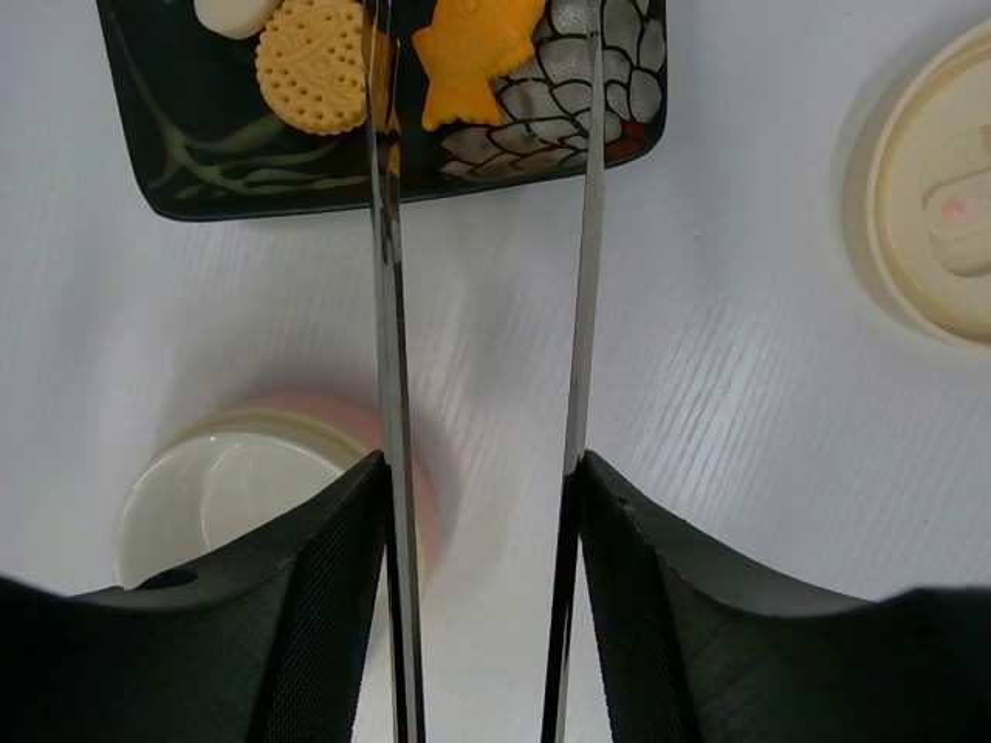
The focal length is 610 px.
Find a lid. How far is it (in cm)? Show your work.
Location: (931, 174)
Edges: (929, 65), (929, 325)
Size in pixels = 325 - 65 = 260 px
True size ≈ 8.9 cm
Distance from the camera = focal length · true size / size in pixels = 610 · 8.9 / 260 = 20.9 cm
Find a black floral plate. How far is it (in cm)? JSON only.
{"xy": [211, 154], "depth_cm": 22.3}
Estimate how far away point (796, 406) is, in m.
0.241
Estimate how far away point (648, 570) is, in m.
0.081
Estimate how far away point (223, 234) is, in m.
0.246
